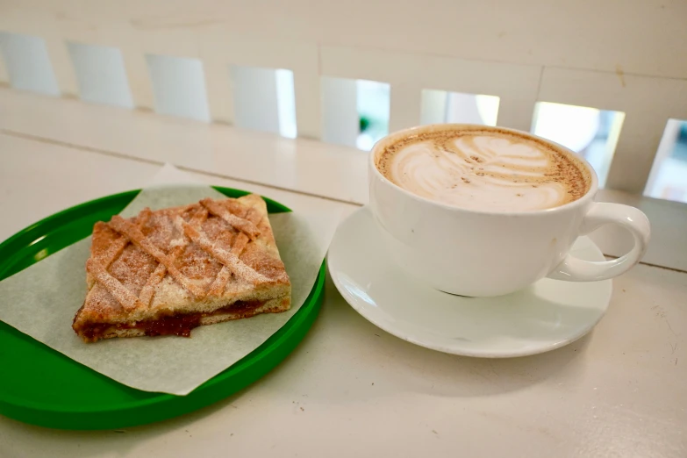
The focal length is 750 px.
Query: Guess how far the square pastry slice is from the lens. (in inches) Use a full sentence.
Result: The image puts the square pastry slice at a depth of 15.6 inches.
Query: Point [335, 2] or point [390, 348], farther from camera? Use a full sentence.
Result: Out of point [335, 2] and point [390, 348], the one further from the camera is point [335, 2].
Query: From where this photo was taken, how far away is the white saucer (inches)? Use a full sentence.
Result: In camera coordinates, the white saucer has a depth of 14.7 inches.
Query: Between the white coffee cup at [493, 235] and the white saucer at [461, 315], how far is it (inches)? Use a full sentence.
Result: The direct distance between the white saucer at [461, 315] and the white coffee cup at [493, 235] works out to 2.1 inches.
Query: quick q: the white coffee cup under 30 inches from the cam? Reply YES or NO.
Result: YES.
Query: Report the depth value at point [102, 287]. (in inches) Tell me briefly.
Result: Looking through the camera, point [102, 287] is about 15.2 inches away.
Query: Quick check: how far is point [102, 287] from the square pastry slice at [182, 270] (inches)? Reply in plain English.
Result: Straight-line distance, point [102, 287] to the square pastry slice at [182, 270]: 1.6 inches.
